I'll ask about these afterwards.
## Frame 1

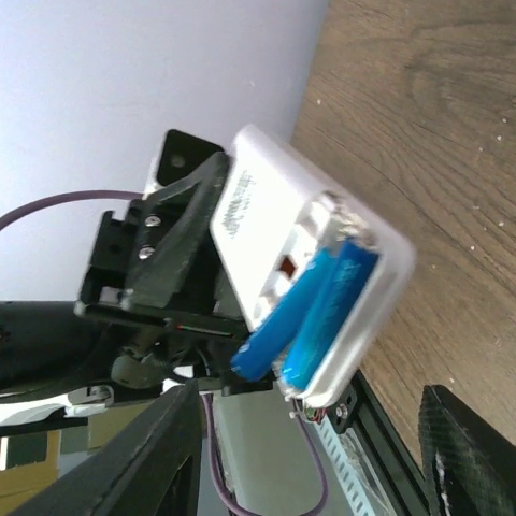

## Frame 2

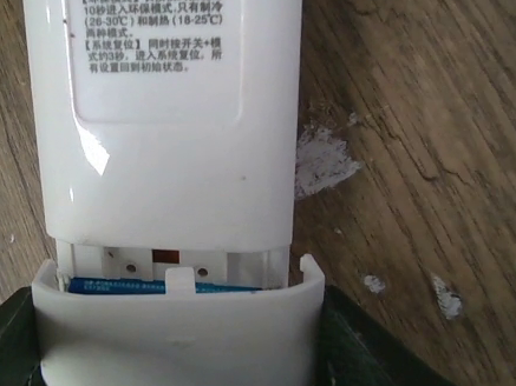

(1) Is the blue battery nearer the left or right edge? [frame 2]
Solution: left
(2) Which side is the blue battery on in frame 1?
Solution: right
